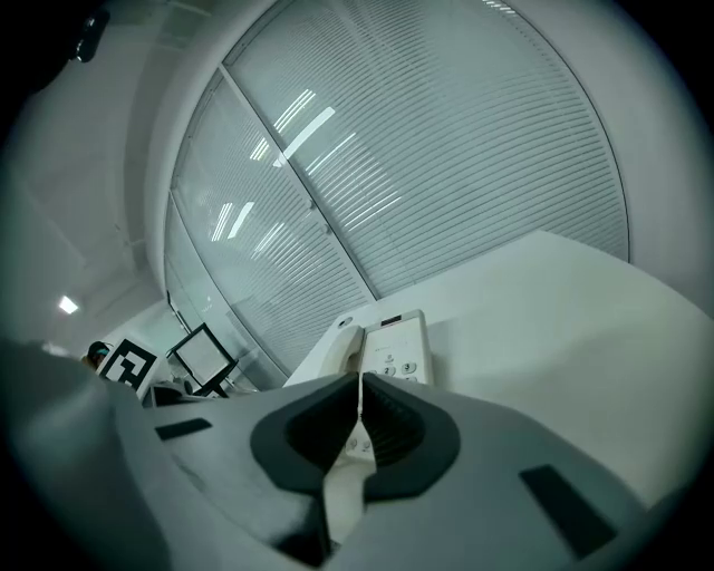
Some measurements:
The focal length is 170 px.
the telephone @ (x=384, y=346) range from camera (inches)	9.6
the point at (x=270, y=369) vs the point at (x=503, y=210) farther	point at (x=270, y=369)
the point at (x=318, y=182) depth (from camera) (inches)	21.5
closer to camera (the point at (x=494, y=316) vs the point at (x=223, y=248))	point at (x=494, y=316)
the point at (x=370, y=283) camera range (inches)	25.4
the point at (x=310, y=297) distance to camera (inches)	30.7
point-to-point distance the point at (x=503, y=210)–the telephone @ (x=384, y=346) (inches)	20.7
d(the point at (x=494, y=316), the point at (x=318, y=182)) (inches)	25.5
